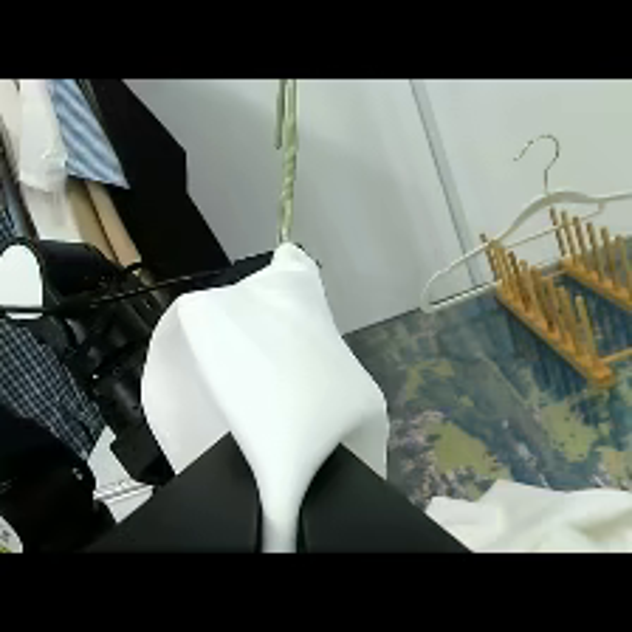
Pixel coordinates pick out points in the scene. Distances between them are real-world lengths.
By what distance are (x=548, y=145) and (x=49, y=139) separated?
933 millimetres

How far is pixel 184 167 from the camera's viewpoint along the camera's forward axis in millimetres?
1324

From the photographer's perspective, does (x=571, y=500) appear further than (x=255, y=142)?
No

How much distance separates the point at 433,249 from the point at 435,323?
7.66 inches

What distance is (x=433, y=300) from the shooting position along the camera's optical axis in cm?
128.1

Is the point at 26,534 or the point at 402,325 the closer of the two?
the point at 26,534

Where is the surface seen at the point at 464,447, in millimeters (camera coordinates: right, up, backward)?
(231, -123, -790)

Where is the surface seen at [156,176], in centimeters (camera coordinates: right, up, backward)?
(-23.9, 34.3, -130.1)

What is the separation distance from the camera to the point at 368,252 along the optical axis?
4.363ft

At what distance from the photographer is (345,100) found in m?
1.221

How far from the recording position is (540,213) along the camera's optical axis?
1.177 m

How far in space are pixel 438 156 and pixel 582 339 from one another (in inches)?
20.63

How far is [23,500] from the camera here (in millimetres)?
639

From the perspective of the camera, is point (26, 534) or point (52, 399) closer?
point (26, 534)

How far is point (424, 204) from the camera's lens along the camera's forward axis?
50.17 inches

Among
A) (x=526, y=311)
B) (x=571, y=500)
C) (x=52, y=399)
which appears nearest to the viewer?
(x=571, y=500)

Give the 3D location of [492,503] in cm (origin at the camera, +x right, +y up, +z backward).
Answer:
(20.5, -14.8, -61.0)

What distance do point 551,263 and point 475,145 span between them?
0.263 m

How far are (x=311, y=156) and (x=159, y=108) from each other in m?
0.318

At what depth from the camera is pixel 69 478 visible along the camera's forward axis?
67.3cm

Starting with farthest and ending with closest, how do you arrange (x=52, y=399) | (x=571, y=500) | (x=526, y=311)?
(x=52, y=399), (x=526, y=311), (x=571, y=500)

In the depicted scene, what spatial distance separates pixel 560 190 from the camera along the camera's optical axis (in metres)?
1.191

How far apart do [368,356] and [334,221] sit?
31.2cm
